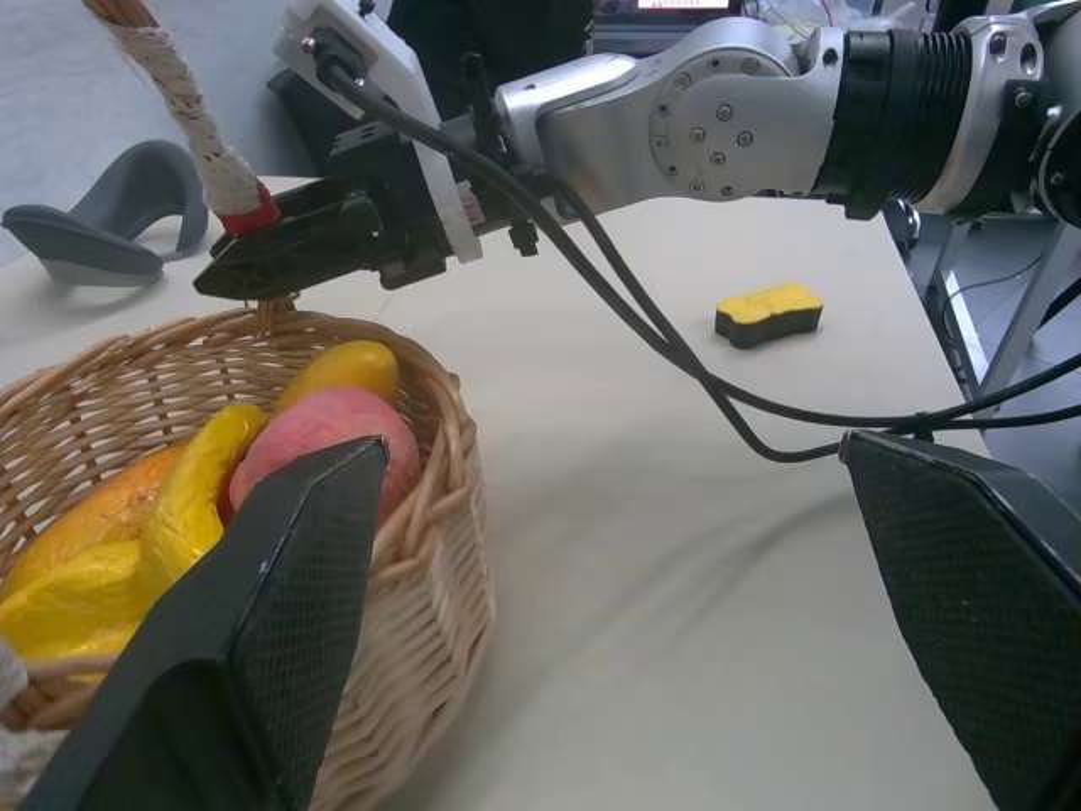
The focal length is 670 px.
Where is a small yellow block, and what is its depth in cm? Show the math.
Location: (771, 313)
Endpoints: (715, 329), (823, 303)
Size in pixels = √((823 - 715)² + (329 - 303)²) = 111 px
Actual size ≈ 7.2 cm
Depth = focal length · actual size / size in pixels = 670 · 7.2 / 111 = 43.5 cm
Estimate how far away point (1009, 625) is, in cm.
6.6
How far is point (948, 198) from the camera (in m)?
0.240
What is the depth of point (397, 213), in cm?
25.1
